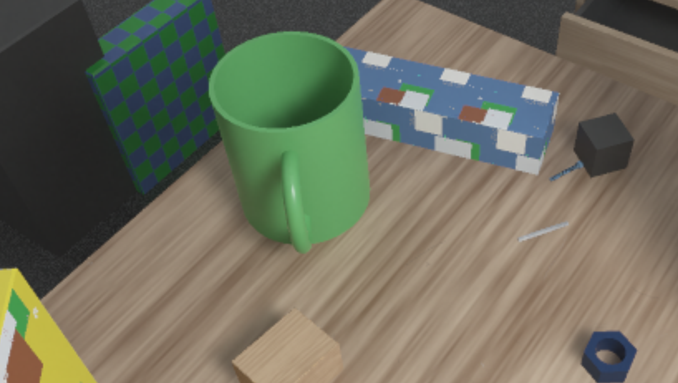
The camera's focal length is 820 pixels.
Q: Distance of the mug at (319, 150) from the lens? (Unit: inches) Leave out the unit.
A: 18.1
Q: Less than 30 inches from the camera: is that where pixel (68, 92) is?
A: no
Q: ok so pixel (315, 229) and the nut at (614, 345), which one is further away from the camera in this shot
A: pixel (315, 229)
